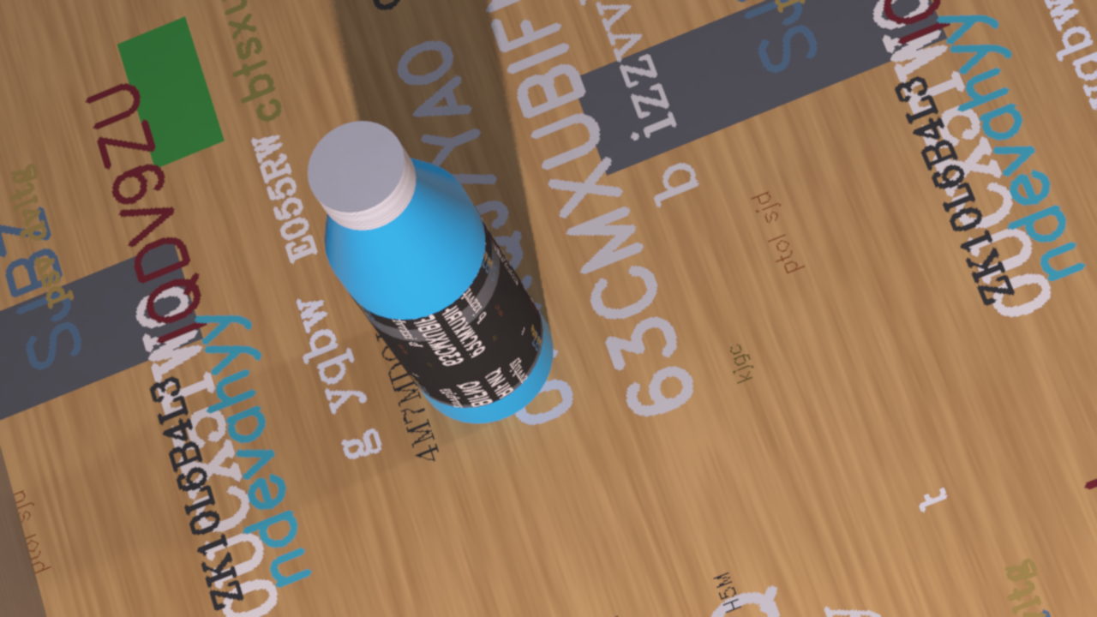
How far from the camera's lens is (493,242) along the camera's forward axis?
114.5cm

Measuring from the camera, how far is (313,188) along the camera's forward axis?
108.3 centimetres

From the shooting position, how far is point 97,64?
1.301m

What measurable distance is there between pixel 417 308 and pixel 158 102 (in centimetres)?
20.6

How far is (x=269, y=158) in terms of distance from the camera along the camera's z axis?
126.9 centimetres

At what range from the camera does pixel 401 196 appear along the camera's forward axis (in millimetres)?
1082

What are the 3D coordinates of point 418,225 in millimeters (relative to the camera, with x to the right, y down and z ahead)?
(-39, -25, 1098)

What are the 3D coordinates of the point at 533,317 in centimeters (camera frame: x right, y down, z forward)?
(-0.5, 0.3, 119.0)

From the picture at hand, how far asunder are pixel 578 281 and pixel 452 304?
4.05 inches

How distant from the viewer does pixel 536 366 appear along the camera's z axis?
1.200 m

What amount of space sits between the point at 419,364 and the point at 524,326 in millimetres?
38

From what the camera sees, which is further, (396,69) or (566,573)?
(396,69)

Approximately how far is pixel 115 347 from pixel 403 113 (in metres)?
0.128

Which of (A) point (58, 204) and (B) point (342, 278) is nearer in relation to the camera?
(B) point (342, 278)

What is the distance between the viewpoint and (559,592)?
3.876ft

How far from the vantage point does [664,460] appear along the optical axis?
1.191 m

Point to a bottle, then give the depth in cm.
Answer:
[428, 275], 111.0 cm

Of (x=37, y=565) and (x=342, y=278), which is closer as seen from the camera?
(x=342, y=278)
